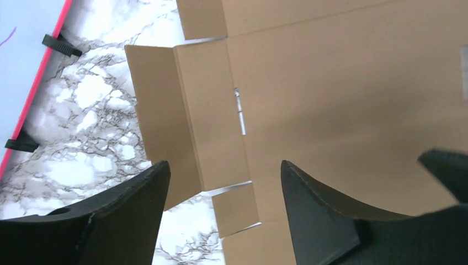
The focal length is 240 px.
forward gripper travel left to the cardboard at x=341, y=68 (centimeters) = 15.7
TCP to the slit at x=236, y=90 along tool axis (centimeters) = 15.5
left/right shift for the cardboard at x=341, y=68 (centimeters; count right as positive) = 13.3
